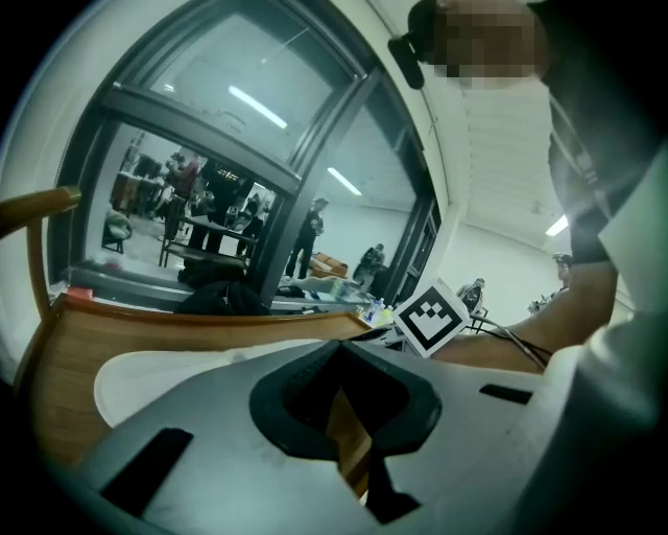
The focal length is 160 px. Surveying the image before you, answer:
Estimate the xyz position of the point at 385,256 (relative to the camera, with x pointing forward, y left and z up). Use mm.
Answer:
(1990, -640, 115)

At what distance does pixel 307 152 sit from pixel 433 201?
1987 mm

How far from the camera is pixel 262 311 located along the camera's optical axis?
0.626 metres

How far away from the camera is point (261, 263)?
27.66 inches

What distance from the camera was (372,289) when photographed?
2056 mm

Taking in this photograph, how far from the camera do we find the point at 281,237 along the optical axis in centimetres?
64.8

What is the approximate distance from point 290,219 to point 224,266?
1.440 feet

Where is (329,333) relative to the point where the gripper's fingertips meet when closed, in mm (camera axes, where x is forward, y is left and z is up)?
(252, 25, -112)

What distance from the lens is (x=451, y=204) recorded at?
2.451 metres

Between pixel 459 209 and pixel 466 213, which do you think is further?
pixel 466 213

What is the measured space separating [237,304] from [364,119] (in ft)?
5.190

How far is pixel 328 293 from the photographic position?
162.3 centimetres

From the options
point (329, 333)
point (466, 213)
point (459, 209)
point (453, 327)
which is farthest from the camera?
point (466, 213)

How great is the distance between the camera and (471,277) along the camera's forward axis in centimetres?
262.3

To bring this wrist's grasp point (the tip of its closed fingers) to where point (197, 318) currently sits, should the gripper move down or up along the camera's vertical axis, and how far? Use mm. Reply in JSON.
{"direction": "down", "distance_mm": 27}

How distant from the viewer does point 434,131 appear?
1250 millimetres

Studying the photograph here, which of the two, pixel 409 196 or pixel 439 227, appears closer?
pixel 409 196

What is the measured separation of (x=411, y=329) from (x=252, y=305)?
1.975ft

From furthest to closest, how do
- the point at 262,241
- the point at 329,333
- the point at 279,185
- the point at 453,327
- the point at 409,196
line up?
the point at 409,196, the point at 262,241, the point at 279,185, the point at 329,333, the point at 453,327

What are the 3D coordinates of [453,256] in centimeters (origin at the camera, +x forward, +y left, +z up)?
(288.5, -247.5, 18.6)

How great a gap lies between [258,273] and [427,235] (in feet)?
8.604

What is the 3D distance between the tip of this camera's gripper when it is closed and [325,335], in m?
0.261

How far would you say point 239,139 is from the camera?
1.368 ft

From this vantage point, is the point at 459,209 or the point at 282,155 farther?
the point at 459,209

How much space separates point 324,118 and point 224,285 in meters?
0.894

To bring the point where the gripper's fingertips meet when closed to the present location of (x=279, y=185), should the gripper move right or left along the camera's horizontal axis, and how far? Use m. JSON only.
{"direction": "left", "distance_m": 0.247}

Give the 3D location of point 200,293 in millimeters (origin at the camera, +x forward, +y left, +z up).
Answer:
(469, 495, -102)
